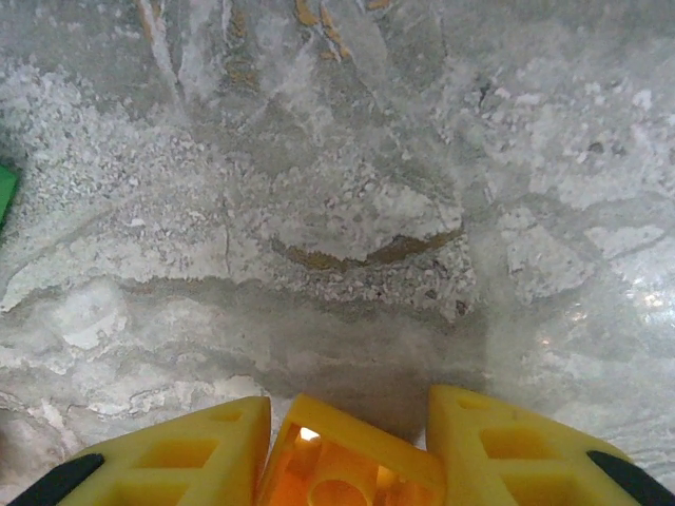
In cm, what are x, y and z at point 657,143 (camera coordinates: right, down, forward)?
(5.6, -1.9, 7.2)

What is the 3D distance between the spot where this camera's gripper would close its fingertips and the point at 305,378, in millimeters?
12

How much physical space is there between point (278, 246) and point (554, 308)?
59mm

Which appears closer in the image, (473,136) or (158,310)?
(473,136)

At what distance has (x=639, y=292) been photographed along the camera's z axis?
7.9 cm

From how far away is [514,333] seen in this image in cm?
8.6

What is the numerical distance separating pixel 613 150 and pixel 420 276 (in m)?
0.042

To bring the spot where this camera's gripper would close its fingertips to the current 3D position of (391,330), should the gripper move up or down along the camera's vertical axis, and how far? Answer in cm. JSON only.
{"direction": "up", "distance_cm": 1.8}

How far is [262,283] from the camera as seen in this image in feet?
0.306

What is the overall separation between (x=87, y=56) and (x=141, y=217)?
0.035 m

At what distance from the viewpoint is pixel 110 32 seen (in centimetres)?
8.3

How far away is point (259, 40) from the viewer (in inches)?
3.10

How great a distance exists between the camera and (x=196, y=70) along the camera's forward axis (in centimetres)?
8.2

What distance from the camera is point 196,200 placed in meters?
0.090

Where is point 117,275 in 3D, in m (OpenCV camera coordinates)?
(-0.054, 0.005, 0.100)

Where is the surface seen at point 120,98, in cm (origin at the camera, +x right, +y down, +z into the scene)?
(-4.6, -3.3, 8.7)

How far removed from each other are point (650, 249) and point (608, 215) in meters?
0.010

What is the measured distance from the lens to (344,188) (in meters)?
0.084

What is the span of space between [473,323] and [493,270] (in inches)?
0.48

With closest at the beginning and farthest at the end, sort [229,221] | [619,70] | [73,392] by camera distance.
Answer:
1. [619,70]
2. [229,221]
3. [73,392]

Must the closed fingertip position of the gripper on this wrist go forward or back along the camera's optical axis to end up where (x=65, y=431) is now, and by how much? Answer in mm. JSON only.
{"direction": "forward", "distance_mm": 25}

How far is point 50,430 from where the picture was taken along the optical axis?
0.119 m

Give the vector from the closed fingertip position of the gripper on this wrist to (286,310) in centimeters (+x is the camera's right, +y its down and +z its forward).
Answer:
(-1.3, -2.2, 0.1)

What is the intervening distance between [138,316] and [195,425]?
40 millimetres

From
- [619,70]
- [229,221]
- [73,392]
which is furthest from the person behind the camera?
[73,392]

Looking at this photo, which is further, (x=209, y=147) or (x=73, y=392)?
(x=73, y=392)
